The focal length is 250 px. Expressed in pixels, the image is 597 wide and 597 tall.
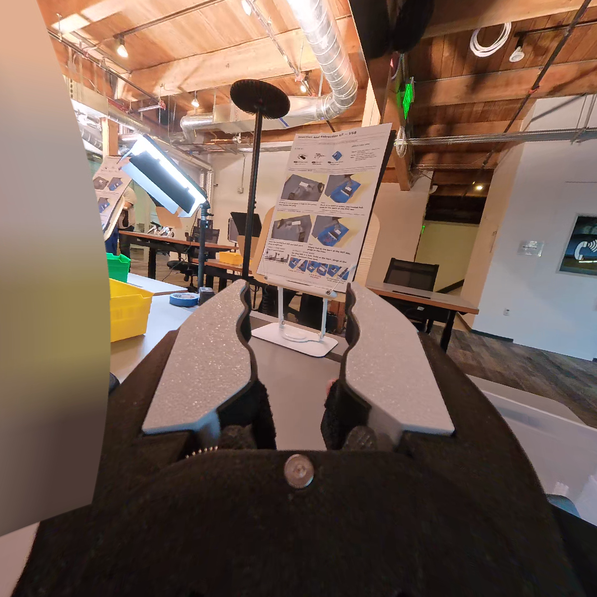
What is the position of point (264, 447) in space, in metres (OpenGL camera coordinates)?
(-0.043, -0.188, -0.316)

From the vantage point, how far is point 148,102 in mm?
4483

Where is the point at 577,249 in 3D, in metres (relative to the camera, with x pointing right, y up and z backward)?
(3.884, 0.678, -3.490)

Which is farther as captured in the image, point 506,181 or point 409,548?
point 506,181

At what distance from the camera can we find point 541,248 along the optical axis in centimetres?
365.8

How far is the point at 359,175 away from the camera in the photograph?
0.634 m

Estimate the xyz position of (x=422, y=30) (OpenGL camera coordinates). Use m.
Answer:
(1.064, 2.310, -2.155)

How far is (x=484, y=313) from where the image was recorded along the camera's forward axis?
4.043 metres

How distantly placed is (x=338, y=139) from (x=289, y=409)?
2.238 ft

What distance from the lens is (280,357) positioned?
590 mm

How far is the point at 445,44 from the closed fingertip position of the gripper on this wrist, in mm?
4291

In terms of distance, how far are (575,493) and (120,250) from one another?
194.09 inches

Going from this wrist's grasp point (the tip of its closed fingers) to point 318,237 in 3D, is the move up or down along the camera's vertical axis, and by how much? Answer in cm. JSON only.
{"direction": "up", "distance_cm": 15.3}

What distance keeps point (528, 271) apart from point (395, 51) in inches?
136.16

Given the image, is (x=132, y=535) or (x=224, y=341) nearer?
(x=132, y=535)

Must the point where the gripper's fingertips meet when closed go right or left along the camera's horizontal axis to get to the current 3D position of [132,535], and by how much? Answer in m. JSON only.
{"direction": "left", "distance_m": 0.027}

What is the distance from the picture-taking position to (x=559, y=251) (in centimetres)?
357.5

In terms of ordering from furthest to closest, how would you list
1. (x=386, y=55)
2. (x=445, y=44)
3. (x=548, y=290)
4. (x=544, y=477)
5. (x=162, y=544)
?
(x=548, y=290) → (x=445, y=44) → (x=386, y=55) → (x=544, y=477) → (x=162, y=544)

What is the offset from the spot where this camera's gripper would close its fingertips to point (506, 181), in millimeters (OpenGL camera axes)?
(3397, 1900, -3948)

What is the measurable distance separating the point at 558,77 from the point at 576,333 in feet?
10.716

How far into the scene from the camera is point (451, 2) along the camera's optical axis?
2.270 meters

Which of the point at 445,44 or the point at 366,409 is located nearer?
the point at 366,409

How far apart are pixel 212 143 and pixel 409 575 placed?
5.918 metres

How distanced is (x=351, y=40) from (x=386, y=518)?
12.683ft

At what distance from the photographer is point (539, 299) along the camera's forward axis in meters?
3.720

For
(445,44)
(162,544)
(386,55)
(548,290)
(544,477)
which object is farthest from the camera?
(548,290)

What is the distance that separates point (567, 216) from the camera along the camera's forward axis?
3496mm
